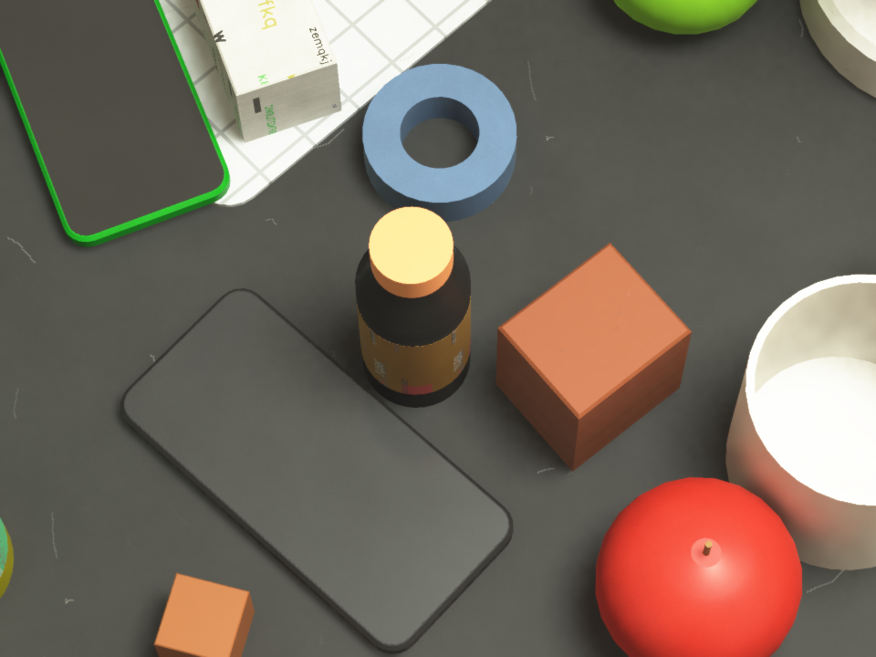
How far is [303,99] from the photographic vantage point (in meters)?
1.055

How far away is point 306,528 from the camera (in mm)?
1004

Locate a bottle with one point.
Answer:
(413, 309)

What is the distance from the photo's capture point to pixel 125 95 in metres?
1.072

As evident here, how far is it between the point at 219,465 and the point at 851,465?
0.244 m

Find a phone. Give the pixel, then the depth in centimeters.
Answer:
(318, 470), 101.3 centimeters

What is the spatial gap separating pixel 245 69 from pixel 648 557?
0.841ft

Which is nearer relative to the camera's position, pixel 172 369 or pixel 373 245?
pixel 373 245

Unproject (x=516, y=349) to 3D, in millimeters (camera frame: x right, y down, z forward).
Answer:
(29, 8, 975)

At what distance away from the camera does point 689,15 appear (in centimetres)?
104.9

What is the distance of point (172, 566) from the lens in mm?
1008

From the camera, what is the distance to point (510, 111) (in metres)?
1.057

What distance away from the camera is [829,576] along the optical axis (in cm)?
100.3

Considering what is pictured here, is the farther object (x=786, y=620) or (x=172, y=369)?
(x=172, y=369)

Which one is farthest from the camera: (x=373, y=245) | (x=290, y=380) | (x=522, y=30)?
(x=522, y=30)

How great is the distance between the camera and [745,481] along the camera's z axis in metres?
0.987

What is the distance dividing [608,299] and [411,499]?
109 millimetres

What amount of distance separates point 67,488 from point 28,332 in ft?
0.223

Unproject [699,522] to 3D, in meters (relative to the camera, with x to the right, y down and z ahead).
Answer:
(0.094, 0.069, 0.940)
